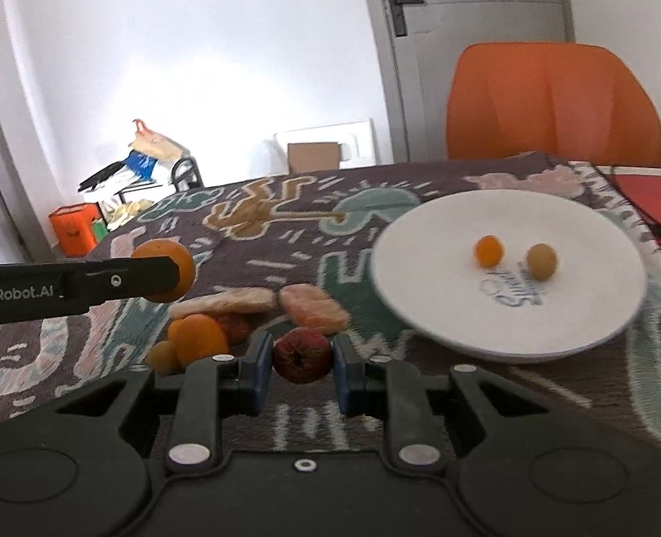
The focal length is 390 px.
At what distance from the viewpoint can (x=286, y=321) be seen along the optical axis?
0.298m

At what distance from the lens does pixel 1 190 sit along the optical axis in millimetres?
2044

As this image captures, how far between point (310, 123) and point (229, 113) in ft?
1.367

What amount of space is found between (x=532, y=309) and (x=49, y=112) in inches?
109.54

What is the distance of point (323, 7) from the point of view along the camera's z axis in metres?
1.404

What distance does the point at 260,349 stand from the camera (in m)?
0.112

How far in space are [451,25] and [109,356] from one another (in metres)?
1.658

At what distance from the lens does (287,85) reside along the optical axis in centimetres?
164.3

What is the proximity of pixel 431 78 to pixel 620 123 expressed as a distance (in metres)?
1.066

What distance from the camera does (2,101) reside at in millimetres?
1749

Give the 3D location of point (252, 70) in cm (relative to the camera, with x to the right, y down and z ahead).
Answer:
(-35.3, -91.6, 162.4)

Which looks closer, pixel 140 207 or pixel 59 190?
pixel 140 207

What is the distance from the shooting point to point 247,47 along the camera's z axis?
5.139 feet

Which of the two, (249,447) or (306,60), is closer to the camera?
(249,447)

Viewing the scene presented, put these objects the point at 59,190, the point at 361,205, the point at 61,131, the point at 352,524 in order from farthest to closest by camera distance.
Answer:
the point at 59,190, the point at 61,131, the point at 361,205, the point at 352,524

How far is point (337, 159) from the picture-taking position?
1742mm

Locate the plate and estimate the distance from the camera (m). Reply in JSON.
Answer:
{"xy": [426, 279], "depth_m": 0.291}

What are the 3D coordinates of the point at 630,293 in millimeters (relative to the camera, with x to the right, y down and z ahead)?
(195, 19, 198)

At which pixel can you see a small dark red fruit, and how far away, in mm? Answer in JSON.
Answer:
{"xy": [303, 355], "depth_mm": 119}
